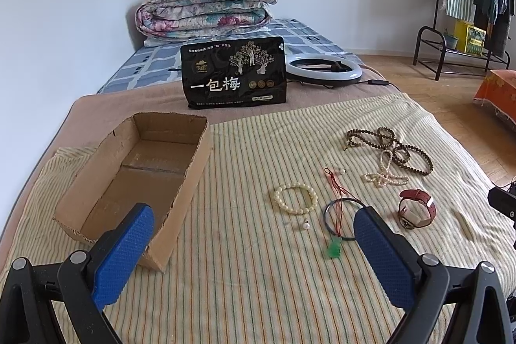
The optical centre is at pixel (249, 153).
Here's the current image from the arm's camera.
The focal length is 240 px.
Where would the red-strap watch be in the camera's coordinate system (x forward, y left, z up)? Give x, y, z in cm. (29.0, -25.2, -11.3)
